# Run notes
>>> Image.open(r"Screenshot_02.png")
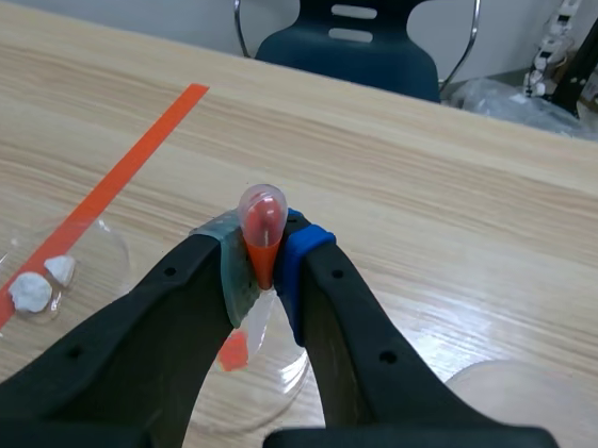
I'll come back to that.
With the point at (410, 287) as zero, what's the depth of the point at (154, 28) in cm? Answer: 73.1 centimeters
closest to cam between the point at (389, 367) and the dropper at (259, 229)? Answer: The point at (389, 367)
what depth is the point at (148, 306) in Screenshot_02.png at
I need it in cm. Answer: 7.6 centimeters
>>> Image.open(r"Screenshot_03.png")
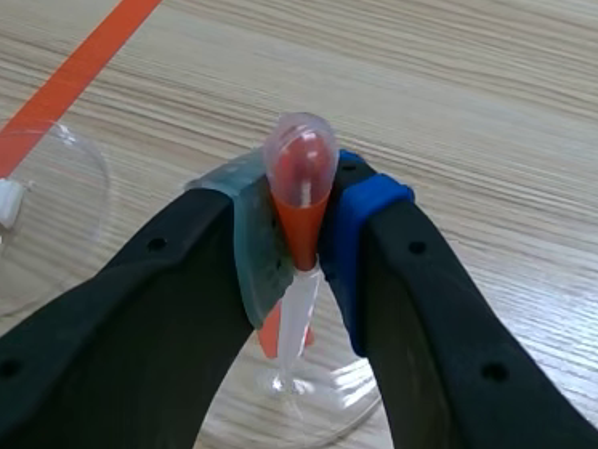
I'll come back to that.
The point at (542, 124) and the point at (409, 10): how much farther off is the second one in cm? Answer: 4.4 centimeters
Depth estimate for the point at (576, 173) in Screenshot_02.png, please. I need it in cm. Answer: 35.3 centimeters
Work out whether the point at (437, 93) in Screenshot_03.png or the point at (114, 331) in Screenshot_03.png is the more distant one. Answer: The point at (437, 93) in Screenshot_03.png
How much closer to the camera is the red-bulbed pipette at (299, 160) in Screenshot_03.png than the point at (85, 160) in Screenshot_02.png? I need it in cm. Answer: 24.3 centimeters
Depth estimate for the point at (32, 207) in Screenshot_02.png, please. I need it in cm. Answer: 31.1 centimeters
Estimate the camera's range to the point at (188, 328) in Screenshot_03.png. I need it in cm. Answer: 9.2 centimeters
